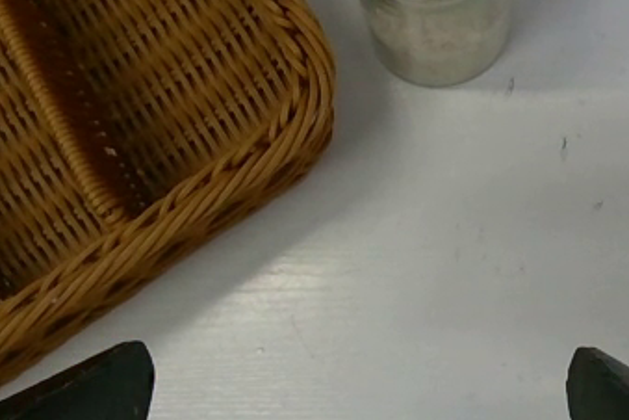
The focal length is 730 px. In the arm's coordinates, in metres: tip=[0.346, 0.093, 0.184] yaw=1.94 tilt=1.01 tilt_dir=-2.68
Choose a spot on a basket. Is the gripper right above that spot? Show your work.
Basket: at (52, 60)
Spot straight below the gripper: (432, 365)
Offset right in the image ≈ -0.155 m
Offset up in the image ≈ 0.128 m
Image right, in the arm's axes = (cos(yaw), sin(yaw)) = (cos(1.94), sin(1.94)) = (-0.361, 0.933)
Image up, in the arm's axes = (-sin(yaw), cos(yaw)) = (-0.933, -0.361)
Move = offset right · image right + offset up · image up = -0.155 · (-0.361, 0.933) + 0.128 · (-0.933, -0.361) = (-0.063, -0.191) m
Goal = tip + move = (0.346, 0.093) + (-0.063, -0.191) = (0.283, -0.098) m
Distance to move = √((-0.063)² + (-0.191)²) = 0.201 m
Lined up (within 0.02 m)? 0.201 ≥ 0.02, so no
